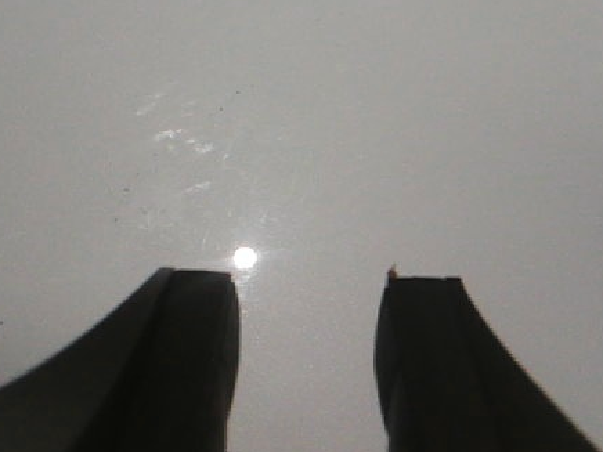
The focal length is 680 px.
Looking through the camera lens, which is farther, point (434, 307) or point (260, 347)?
point (260, 347)

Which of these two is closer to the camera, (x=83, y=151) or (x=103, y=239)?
(x=103, y=239)

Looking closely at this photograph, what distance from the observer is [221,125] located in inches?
16.52

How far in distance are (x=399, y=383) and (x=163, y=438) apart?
31mm

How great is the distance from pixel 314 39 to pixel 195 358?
1.312 feet

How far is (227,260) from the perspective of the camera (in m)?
0.368

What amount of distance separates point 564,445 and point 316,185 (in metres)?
0.321

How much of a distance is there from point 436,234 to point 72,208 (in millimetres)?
204

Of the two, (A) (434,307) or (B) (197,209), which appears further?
(B) (197,209)

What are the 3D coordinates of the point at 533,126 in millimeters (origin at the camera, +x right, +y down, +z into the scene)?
(147, -63, 424)

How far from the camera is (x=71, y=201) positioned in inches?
15.22

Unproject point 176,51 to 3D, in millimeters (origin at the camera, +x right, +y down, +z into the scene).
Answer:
(-85, -119, 456)

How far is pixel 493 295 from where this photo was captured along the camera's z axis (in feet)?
1.176

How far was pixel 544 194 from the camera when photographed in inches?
15.53

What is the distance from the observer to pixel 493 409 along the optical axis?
8.4 cm

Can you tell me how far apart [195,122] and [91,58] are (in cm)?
9.3

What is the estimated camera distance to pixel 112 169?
1.310ft

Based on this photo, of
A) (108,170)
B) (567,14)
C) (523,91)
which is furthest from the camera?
(567,14)

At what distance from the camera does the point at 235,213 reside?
38.4 cm

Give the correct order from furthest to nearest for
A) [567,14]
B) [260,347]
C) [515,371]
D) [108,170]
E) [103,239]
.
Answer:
[567,14] > [108,170] > [103,239] > [260,347] > [515,371]

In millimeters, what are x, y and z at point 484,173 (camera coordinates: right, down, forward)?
(110, -31, 403)

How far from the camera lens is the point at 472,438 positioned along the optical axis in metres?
0.080
